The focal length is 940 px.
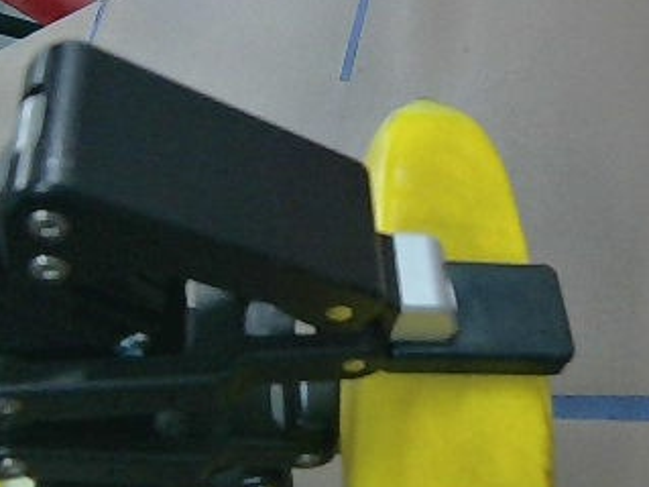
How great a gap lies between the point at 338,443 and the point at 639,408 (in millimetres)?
203

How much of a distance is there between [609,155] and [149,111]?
0.310 metres

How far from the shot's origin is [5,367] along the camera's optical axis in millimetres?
167

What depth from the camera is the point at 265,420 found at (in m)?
0.196

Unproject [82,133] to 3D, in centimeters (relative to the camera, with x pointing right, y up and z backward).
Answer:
(-3.5, 1.6, -14.1)

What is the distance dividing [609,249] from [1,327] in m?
0.295

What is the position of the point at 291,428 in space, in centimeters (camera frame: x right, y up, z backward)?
(-0.6, -3.8, -19.6)

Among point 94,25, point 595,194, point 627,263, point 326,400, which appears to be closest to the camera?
point 326,400

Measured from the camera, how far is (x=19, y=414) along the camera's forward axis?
0.171 meters

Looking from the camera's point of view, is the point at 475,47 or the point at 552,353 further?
the point at 475,47

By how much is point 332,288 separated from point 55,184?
0.047 meters

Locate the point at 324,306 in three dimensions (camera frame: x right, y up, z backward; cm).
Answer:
(0.0, -1.1, -16.0)

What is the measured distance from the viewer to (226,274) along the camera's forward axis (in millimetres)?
151

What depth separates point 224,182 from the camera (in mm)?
151

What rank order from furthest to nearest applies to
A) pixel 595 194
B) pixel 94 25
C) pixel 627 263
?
pixel 94 25 > pixel 595 194 > pixel 627 263

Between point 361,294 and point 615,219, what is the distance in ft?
0.898

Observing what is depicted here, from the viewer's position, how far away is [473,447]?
6.90 inches

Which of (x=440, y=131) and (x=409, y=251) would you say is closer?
(x=409, y=251)

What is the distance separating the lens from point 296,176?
0.162m

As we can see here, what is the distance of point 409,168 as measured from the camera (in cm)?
20.8

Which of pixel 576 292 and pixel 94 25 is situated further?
pixel 94 25

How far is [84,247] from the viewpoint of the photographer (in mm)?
144

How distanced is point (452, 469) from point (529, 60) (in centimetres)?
34.4
